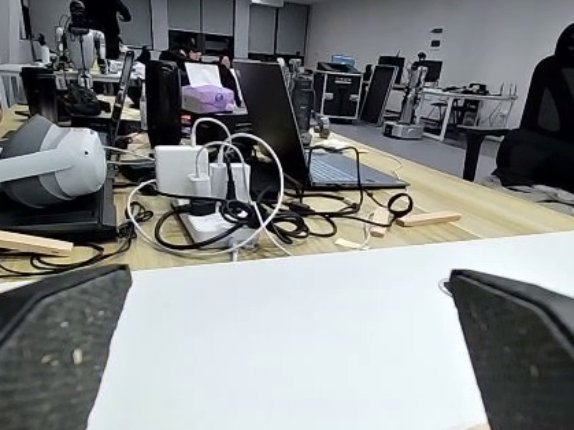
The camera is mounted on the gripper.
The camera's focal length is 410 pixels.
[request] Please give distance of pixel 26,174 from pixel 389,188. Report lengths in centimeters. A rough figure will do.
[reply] ~66 centimeters.
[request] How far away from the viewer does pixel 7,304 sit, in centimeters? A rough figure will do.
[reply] ~6 centimeters.
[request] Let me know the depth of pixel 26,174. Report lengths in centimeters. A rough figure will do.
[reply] ~51 centimeters.
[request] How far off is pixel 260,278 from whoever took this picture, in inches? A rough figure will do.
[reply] ~18 inches.
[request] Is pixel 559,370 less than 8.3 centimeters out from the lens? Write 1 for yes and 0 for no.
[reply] 1
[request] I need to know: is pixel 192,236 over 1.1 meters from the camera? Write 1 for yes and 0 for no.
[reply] 0
